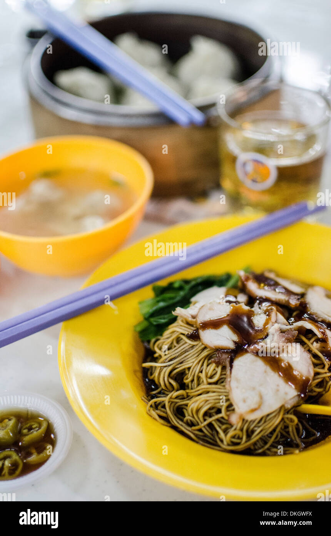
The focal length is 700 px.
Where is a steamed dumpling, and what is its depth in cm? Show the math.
Position in the image: (206, 61)
Edge pixels: (175, 65), (236, 58)
Size in the image = √((236 - 175)² + (65 - 58)²) = 61 px
Physical size ≈ 5.0 cm
Distance = focal length · physical size / size in the image = 700 · 5.0 / 61 = 57.4 cm
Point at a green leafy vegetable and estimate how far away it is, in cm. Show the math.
Position in the image: (173, 300)
Edge pixels: (134, 326), (228, 272)
Size in the image = √((228 - 134)² + (326 - 272)²) = 108 px
Physical size ≈ 6.5 cm
Distance = focal length · physical size / size in the image = 700 · 6.5 / 108 = 42.1 cm
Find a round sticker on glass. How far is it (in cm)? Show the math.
Position in the image: (255, 171)
Edge pixels: (237, 157), (273, 183)
Size in the image = √((273 - 237)² + (183 - 157)²) = 44 px
Physical size ≈ 2.9 cm
Distance = focal length · physical size / size in the image = 700 · 2.9 / 44 = 46.1 cm
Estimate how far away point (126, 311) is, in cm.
41.2
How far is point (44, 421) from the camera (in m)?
0.376
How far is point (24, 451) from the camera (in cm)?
36.7
